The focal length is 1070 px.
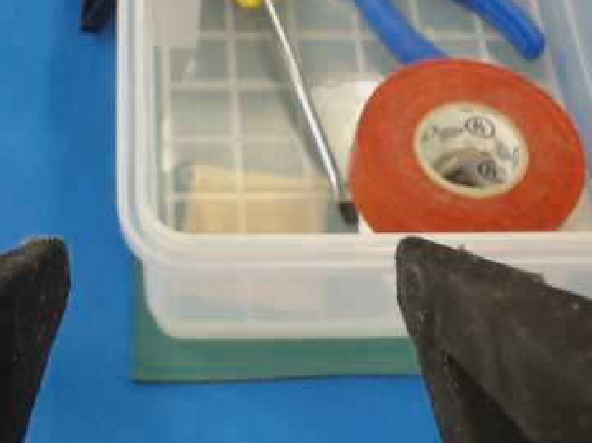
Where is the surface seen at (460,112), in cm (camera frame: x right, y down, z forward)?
(5.4, -3.6, 35.6)

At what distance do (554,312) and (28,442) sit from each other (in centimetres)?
25.2

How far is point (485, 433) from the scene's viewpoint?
0.421 ft

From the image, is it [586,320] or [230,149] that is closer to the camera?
[586,320]

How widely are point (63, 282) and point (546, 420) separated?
0.254ft

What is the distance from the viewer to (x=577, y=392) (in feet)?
0.318

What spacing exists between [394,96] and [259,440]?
121 mm

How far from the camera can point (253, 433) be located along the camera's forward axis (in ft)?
1.119

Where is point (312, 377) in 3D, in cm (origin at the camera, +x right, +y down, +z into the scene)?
(0.5, 5.1, 35.2)

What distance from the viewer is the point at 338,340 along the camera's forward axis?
1.175 ft

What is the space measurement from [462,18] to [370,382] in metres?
0.163

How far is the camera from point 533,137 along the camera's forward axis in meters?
0.350

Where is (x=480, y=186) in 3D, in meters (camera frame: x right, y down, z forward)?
(0.059, -0.011, 0.344)

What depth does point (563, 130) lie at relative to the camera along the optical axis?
35.3 centimetres

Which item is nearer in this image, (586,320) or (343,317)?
(586,320)

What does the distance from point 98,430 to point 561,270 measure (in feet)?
0.494

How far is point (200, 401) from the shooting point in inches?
13.59

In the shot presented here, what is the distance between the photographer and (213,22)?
1.382ft

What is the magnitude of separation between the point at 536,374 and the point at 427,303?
4.2 cm

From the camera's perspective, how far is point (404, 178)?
13.32 inches

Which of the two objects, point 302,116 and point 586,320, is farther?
point 302,116
